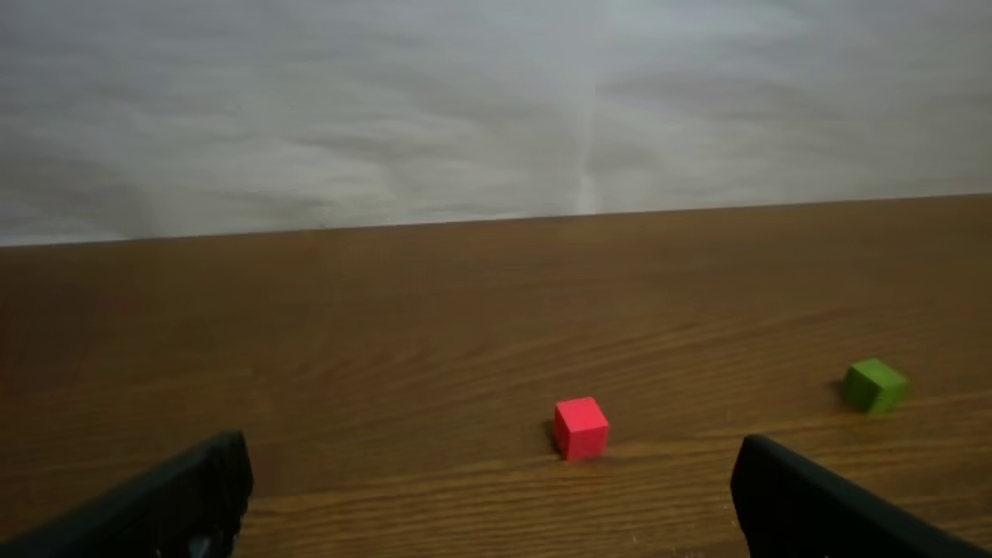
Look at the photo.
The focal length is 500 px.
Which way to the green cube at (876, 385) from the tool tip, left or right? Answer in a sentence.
For the green cube at (876, 385), it's right.
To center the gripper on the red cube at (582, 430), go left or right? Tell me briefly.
From what I can see, right.
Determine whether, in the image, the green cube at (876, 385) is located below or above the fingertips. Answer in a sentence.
The green cube at (876, 385) appears above the fingertips in the image.
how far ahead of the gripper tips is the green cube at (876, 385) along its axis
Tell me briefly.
21.9 cm forward.
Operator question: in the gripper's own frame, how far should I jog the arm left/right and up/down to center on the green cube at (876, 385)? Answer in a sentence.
It's 27.0 cm right and 14.8 cm down.
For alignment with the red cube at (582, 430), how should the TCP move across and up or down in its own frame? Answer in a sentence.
It's 5.4 cm right and 14.4 cm down in the gripper's frame.
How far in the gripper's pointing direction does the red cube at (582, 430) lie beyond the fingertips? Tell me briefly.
16.5 cm along the approach axis.
